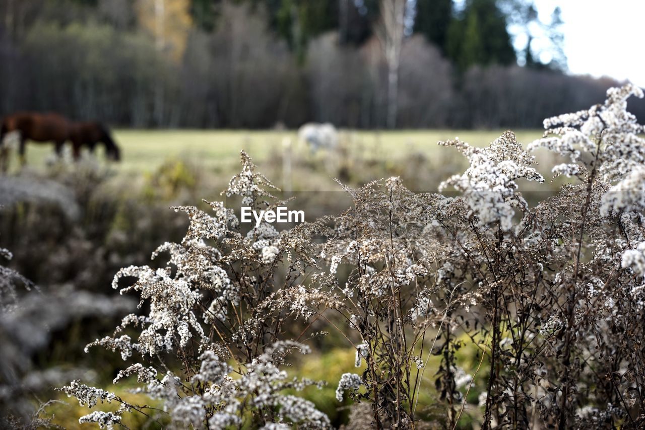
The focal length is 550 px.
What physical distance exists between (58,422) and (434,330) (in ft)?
8.98

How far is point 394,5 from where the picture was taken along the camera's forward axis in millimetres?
29172

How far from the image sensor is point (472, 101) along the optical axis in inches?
1244

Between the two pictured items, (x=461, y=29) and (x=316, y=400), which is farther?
(x=461, y=29)

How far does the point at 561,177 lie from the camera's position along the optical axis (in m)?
11.9

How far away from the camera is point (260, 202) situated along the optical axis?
7.63 feet

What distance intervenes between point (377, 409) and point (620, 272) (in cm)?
97

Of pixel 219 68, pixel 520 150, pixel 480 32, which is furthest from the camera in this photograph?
pixel 480 32

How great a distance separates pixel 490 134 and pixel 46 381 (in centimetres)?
1873

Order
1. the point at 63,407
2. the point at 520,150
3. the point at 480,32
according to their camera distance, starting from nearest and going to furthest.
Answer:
the point at 520,150 → the point at 63,407 → the point at 480,32

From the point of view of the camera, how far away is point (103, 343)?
86.4 inches

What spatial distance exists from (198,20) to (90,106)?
34.0 ft

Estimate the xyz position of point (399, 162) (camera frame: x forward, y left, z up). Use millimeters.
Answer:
(13359, -1885, 1271)

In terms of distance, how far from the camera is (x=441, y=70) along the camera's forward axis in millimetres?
33062

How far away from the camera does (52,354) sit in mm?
4859

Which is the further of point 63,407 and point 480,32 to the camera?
point 480,32

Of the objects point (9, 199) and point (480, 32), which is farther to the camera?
point (480, 32)

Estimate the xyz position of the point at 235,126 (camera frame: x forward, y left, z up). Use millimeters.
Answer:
(30062, 4795, 4878)

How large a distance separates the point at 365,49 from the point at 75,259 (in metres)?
31.4

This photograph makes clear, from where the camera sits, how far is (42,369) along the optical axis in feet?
15.4

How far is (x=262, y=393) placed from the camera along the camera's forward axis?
1.56 metres

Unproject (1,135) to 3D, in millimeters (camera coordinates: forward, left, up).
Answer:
(13977, 8191, 2024)

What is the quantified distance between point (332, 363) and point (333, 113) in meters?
28.4
